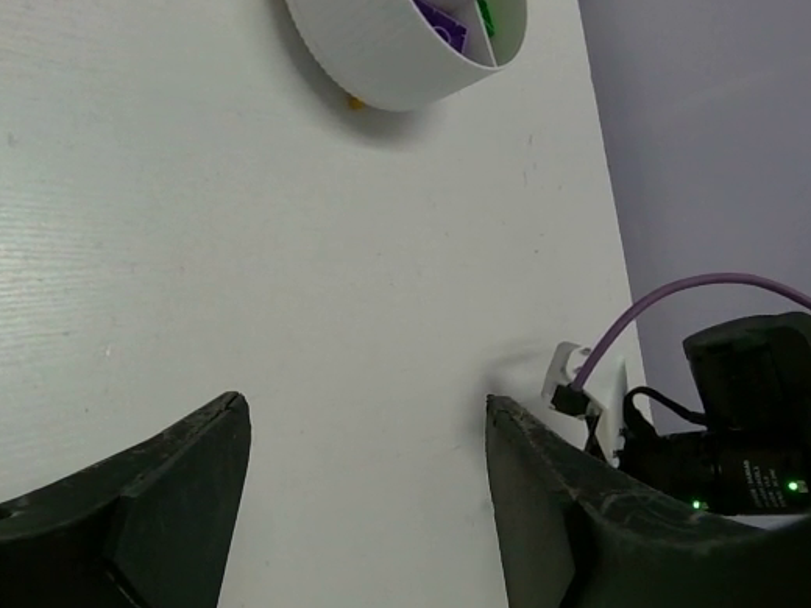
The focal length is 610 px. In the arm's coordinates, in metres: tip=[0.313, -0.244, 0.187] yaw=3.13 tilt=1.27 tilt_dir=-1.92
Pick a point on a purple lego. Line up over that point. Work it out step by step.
Purple lego: at (456, 41)
Spot straight below the gripper: (88, 441)
Gap right in the picture ≈ 0.148 m
Gap up in the picture ≈ 0.240 m
Picture right, in the arm's axes = (cos(yaw), sin(yaw)) = (cos(3.13), sin(3.13)) = (-1.000, 0.012)
Picture up, in the arm's axes = (-sin(yaw), cos(yaw)) = (-0.012, -1.000)
Move = gap right · picture right + gap up · picture up = 0.148 · (-1.000, 0.012) + 0.240 · (-0.012, -1.000) = (-0.151, -0.238) m
New position = tip + move = (0.313, -0.244) + (-0.151, -0.238) = (0.162, -0.482) m
Length of the move = √((-0.151)² + (-0.238)²) = 0.282 m
Already lined up (within 0.02 m)? 0.282 ≥ 0.02, so no
